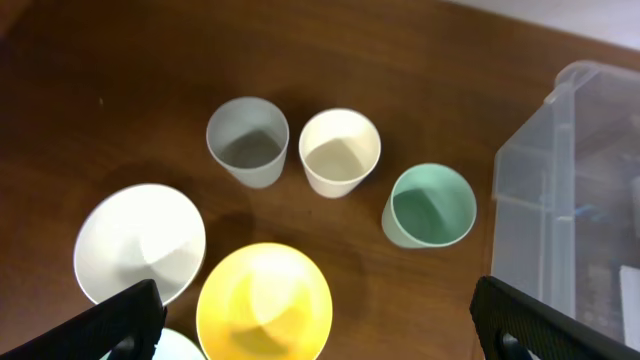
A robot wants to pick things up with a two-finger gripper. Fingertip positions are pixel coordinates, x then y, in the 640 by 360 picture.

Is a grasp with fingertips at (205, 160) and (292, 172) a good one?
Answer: Yes

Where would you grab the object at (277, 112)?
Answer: [[211, 164], [294, 137]]

